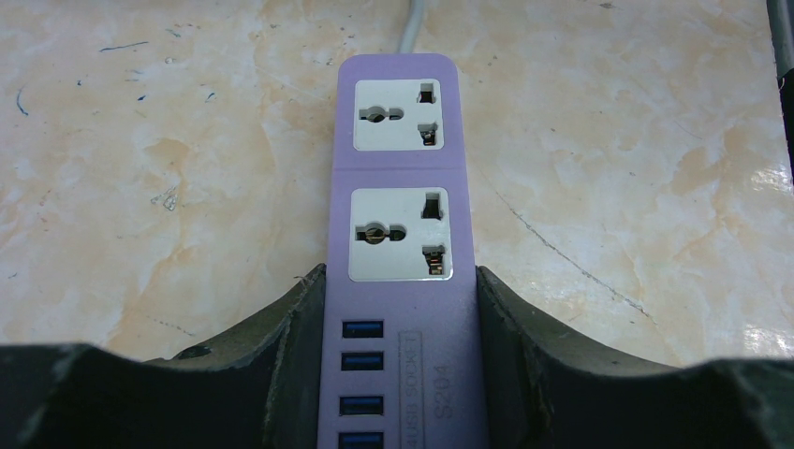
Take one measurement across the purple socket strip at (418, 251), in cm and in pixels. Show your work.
True span ≈ 4.7 cm
Edge pixels: (329, 251), (473, 251)
Span in pixels = 473 - 329 = 144 px
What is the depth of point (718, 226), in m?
0.17
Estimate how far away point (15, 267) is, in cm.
16.4
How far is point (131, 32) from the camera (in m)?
0.22
